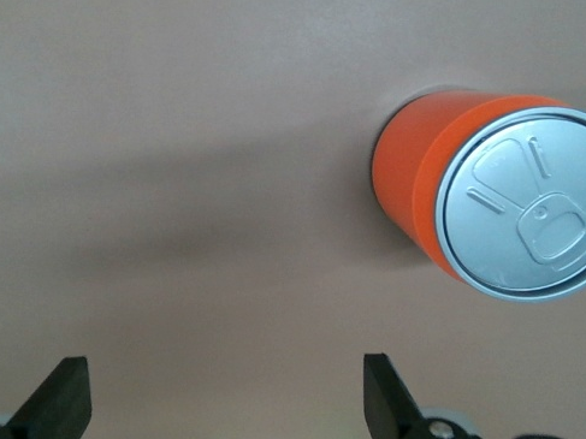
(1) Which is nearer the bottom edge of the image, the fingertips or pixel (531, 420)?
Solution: Pixel (531, 420) is nearer the bottom of the image than the fingertips.
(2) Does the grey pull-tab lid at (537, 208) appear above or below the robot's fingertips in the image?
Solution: The grey pull-tab lid at (537, 208) appears above the robot's fingertips in the image.
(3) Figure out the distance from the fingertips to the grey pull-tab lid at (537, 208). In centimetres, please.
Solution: The gap is 32.1 centimetres.
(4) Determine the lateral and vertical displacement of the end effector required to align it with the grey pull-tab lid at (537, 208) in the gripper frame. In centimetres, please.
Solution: It's 23.9 centimetres right and 2.1 centimetres up in the gripper's frame.
